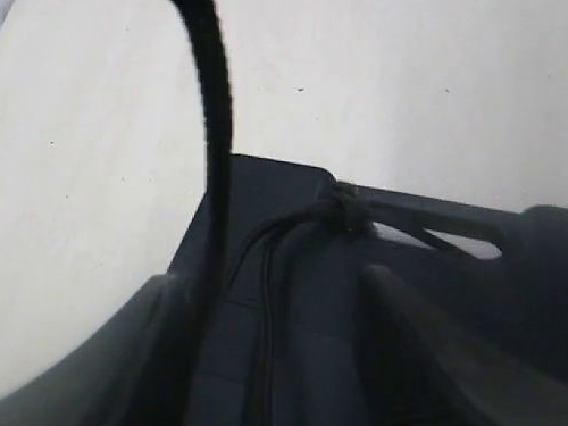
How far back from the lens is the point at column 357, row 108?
46 cm.
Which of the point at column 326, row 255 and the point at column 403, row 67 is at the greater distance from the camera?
The point at column 403, row 67.
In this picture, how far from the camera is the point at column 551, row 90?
42 cm.
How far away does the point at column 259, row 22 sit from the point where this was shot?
54 cm.
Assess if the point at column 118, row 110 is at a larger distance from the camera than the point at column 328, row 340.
Yes.
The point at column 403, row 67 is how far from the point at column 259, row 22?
16 cm.
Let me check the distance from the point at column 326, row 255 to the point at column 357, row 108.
18 cm.
